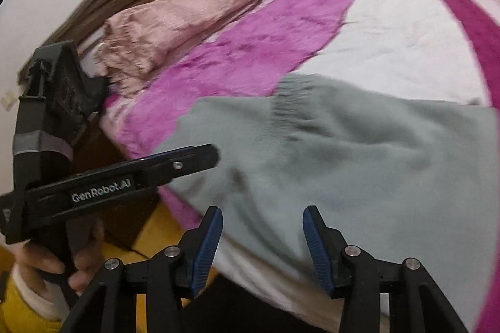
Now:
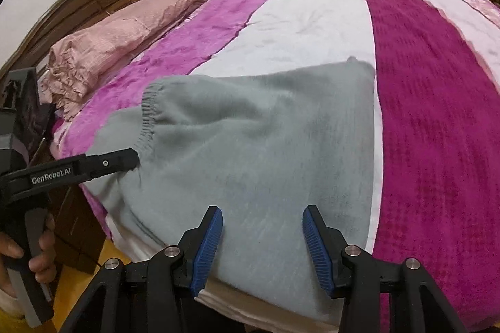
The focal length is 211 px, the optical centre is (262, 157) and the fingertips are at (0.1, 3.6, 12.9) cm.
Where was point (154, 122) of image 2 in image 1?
[295, 126]
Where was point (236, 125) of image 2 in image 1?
[396, 152]
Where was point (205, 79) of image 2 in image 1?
[357, 90]
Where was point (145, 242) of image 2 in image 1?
[268, 263]
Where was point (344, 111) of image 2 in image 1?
[490, 157]
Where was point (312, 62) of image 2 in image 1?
[441, 90]
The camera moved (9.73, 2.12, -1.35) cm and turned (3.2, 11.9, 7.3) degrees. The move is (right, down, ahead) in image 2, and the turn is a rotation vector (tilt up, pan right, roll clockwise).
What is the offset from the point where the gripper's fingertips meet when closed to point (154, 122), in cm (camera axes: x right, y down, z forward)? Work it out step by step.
In image 1: (295, 126)
Lens distortion: too large to triangulate
Depth by eye: about 19.2 cm
Right of the camera: about -11.0 cm
Down from the camera: about -3.5 cm
From the fingertips = (right, down, depth) - fingertips = (-11.0, -3.5, 19.2) - (0.1, 3.6, 12.9) = (-11.1, -7.1, 6.3) cm
Between the fingers? no
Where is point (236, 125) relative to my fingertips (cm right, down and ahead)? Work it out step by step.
In image 1: (396, 152)
Lens distortion: too large to triangulate
Depth by eye: about 17.2 cm
Right of the camera = (x - centre x) * depth / focal length = (236 - 262) * 17.2 / 211 = -2.1 cm
Down from the camera = (y - centre y) * depth / focal length = (125 - 157) * 17.2 / 211 = -2.6 cm
From the fingertips = (right, down, depth) - fingertips = (-2.1, -2.6, 17.2) - (0.1, 3.6, 12.9) = (-2.2, -6.2, 4.3) cm
Between the fingers? no
